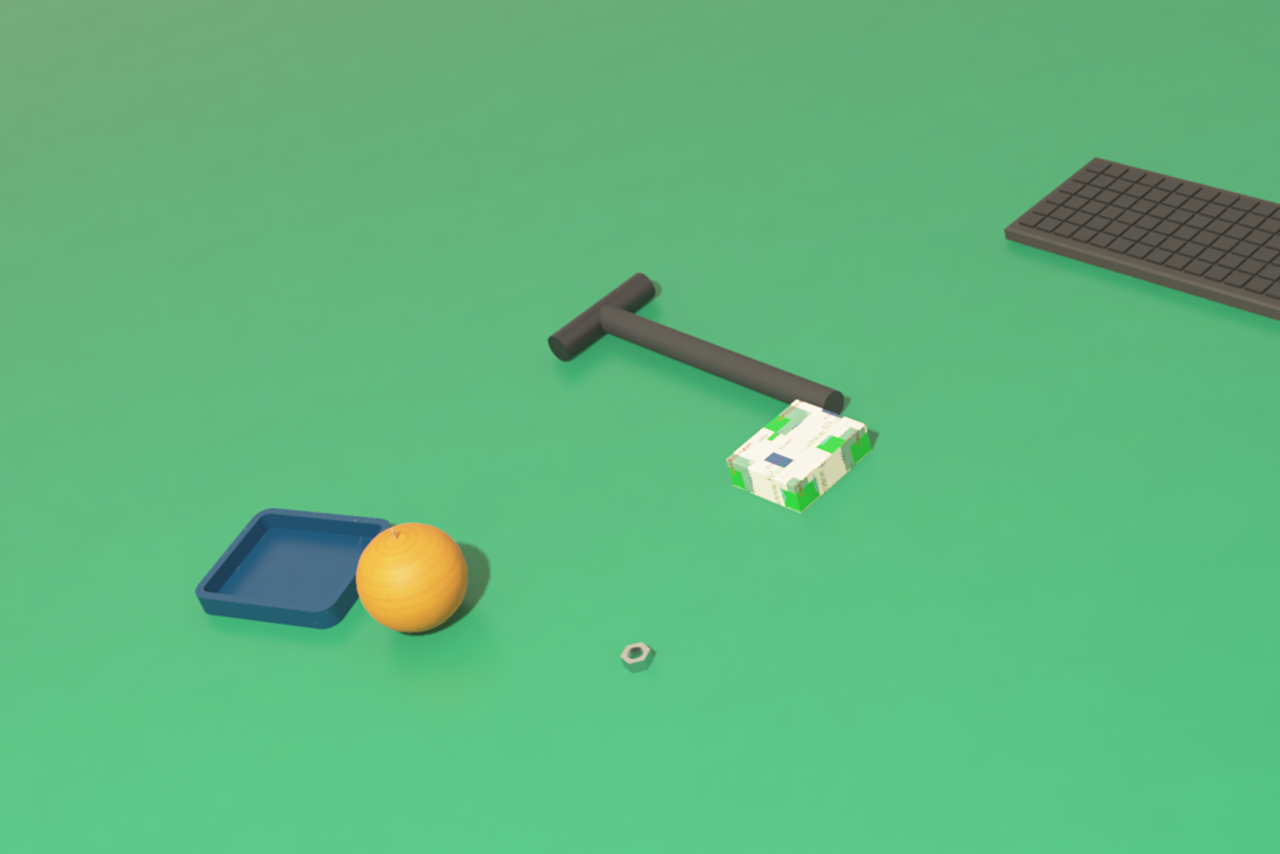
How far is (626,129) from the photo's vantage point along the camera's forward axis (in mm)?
2128

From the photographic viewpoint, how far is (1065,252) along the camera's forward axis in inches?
68.01

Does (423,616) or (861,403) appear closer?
(423,616)

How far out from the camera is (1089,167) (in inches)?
71.14

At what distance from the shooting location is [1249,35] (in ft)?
6.425

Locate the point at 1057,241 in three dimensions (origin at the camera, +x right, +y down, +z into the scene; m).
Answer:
(0.357, -0.159, 1.731)

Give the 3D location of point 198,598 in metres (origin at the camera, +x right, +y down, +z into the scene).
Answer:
(-0.355, 0.138, 1.626)

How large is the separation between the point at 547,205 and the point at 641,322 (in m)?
0.312

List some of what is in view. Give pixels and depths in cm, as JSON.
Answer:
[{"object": "nut", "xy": [635, 653], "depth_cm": 145.9}, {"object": "box", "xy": [799, 455], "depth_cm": 155.9}]

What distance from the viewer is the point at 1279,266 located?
1620 mm

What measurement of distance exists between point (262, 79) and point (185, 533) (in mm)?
908

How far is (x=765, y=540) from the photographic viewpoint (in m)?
1.531

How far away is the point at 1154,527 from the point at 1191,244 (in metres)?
0.337

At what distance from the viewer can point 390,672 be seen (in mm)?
1517

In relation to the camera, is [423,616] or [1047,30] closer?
[423,616]

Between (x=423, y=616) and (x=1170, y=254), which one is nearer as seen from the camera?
(x=423, y=616)

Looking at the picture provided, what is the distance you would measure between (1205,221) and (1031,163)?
221 millimetres

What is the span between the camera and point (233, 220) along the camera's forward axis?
2.188 meters
